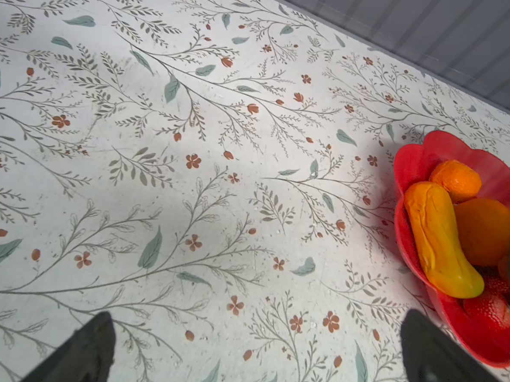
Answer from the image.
If you were moving the yellow oblong fruit near (x=450, y=271) instead, would you move it left or right, as the camera sees it, to put it dead centre?
[A] left
[B] right
-> [A] left
Shifting the gripper to the camera's right: is that moving closer to the yellow oblong fruit near (x=450, y=271)?
[A] no
[B] yes
-> [B] yes
